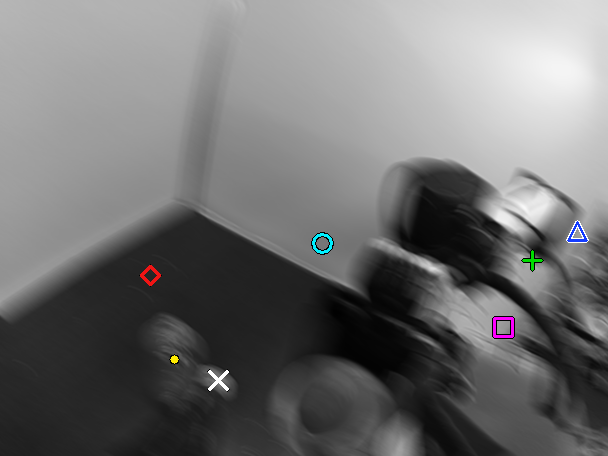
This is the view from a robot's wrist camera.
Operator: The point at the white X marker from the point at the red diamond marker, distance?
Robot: 298 mm
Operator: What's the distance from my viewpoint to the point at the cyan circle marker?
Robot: 841 mm
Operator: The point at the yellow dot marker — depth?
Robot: 351 mm
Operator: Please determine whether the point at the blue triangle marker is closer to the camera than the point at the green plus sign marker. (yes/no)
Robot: no
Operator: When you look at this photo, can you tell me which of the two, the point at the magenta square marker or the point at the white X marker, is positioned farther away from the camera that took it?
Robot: the point at the magenta square marker
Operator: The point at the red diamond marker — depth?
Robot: 628 mm
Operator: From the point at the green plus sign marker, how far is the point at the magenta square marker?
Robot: 387 mm
